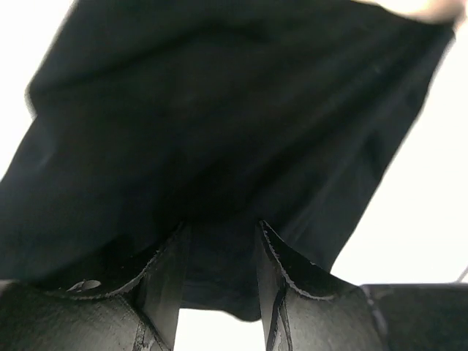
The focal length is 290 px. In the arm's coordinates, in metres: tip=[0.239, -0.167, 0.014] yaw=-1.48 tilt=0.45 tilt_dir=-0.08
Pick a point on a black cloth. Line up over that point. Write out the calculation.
Black cloth: at (220, 116)
Where the gripper would land: (223, 224)
Gap right in the picture ≈ -0.001 m
Gap up in the picture ≈ 0.057 m
Picture right, in the arm's axes = (cos(yaw), sin(yaw)) = (cos(-1.48), sin(-1.48)) = (0.091, -0.996)
Picture up, in the arm's axes = (-sin(yaw), cos(yaw)) = (0.996, 0.091)
Move = gap right × picture right + gap up × picture up = -0.001 × (0.091, -0.996) + 0.057 × (0.996, 0.091) = (0.057, 0.006) m
Target = tip + move = (0.239, -0.167) + (0.057, 0.006) = (0.296, -0.161) m
Length of the move = √(0.057² + 0.006²) = 0.057 m
Already lined up (within 0.02 m)? 0.057 ≥ 0.02, so no
